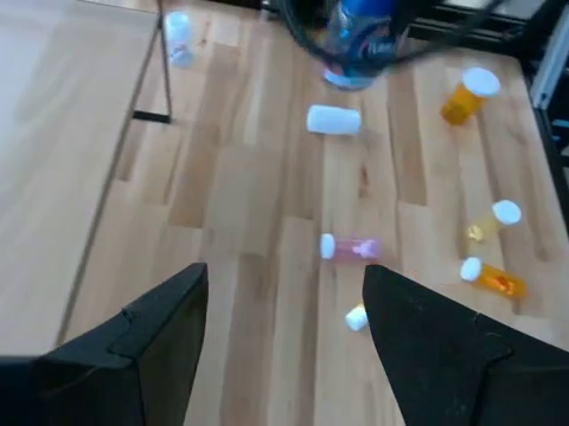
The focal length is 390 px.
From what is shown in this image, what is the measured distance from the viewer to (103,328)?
0.066m

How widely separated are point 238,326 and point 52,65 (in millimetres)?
282

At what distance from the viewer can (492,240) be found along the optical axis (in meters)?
0.476

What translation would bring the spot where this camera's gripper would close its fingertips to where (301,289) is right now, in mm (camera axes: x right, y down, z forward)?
(15, 60, 296)

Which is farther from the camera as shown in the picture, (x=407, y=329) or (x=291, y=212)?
(x=291, y=212)

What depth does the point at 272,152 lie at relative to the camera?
0.475 metres

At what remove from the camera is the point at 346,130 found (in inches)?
19.44

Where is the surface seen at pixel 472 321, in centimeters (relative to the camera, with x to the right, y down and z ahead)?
(3.5, 2.0, 7.4)

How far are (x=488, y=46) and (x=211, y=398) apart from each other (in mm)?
650

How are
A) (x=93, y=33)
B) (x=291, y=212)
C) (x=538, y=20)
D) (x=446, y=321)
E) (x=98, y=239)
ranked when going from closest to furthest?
(x=446, y=321) < (x=93, y=33) < (x=98, y=239) < (x=291, y=212) < (x=538, y=20)

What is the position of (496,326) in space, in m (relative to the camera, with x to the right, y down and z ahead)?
(0.039, 0.021, 0.072)

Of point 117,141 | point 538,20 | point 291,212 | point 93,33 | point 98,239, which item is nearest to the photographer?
point 117,141

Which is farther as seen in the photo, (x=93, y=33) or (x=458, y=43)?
(x=458, y=43)

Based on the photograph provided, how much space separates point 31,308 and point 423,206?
1.375 feet

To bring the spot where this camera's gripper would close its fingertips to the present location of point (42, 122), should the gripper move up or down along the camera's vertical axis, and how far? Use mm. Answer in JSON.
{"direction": "up", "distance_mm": 87}

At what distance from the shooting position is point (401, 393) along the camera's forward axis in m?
0.087

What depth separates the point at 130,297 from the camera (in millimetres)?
369

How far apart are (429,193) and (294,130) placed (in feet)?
0.611

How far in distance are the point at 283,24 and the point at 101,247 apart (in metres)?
0.423

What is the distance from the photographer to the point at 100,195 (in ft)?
0.830

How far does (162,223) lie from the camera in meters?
0.409

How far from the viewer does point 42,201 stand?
24.4 centimetres

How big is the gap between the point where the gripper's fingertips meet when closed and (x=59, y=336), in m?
0.177

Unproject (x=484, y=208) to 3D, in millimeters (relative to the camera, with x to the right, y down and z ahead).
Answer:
(248, -5, 494)

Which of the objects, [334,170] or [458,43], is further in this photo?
[458,43]

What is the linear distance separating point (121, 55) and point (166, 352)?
31.0cm

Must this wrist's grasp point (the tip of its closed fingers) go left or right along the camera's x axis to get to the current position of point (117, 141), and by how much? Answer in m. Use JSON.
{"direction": "left", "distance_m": 0.125}
